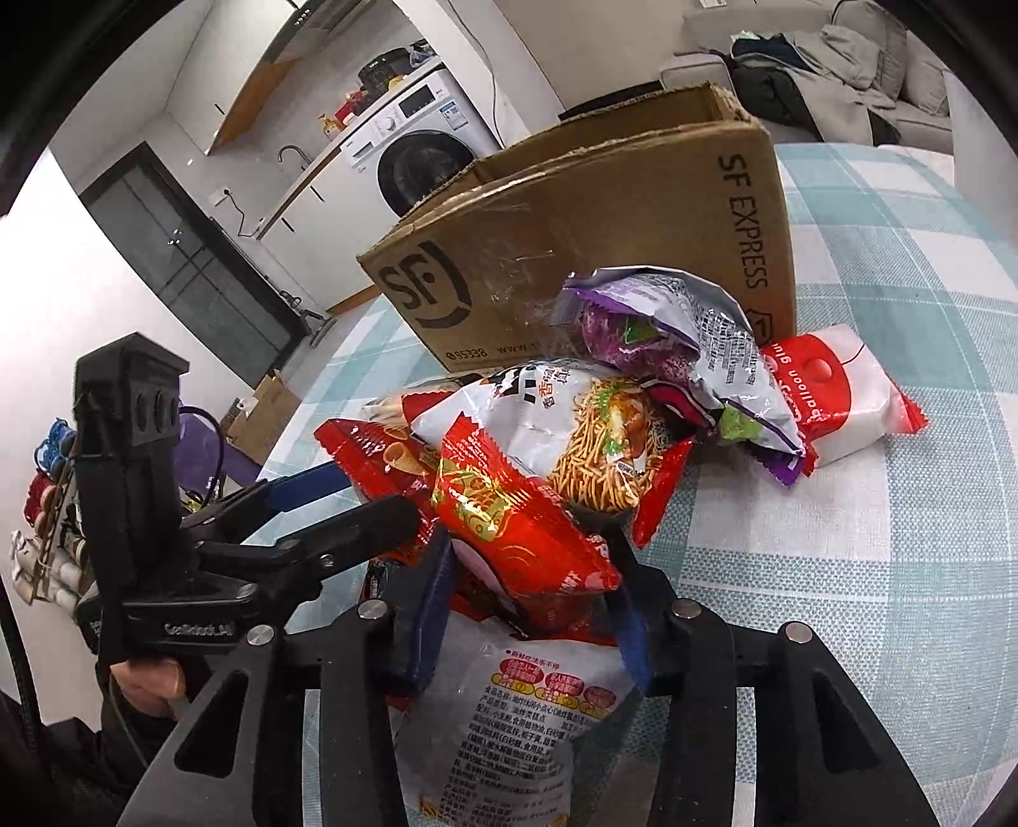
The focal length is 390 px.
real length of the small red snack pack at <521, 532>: 6.0 cm.
